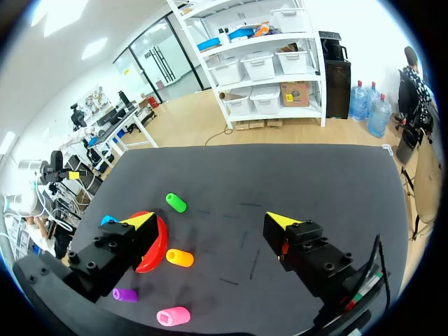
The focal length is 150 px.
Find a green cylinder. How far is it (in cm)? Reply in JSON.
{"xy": [173, 199], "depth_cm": 31.5}
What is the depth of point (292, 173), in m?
0.297
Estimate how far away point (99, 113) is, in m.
3.172
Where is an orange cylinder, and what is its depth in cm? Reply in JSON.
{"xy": [180, 258], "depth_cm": 21.9}
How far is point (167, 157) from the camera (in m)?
0.527
